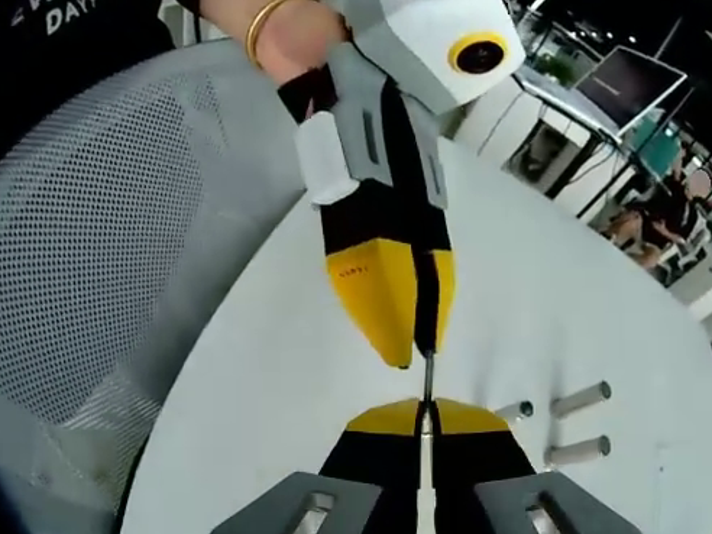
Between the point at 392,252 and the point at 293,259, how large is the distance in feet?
0.584

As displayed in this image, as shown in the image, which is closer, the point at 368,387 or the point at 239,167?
the point at 368,387

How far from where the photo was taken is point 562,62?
2693 millimetres

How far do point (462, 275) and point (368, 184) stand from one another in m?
0.238

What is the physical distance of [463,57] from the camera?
0.345 feet

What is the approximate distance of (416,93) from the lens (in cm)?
13.7

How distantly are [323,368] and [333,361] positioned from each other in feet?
0.033

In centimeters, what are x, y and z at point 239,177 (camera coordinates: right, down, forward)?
(-11.8, -8.6, 28.0)

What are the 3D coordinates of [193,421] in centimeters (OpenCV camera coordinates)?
(-11.7, 10.3, 17.0)

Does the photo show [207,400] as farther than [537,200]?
No

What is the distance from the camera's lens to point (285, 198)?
32.2cm

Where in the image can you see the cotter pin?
(429, 378)

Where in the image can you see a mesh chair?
(89, 287)

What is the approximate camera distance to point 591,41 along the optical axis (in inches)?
95.00

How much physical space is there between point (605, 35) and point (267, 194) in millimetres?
4965

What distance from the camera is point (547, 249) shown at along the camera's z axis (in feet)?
1.293

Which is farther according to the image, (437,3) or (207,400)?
(207,400)

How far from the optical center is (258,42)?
14.2 centimetres

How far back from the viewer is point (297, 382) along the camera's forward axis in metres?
0.209
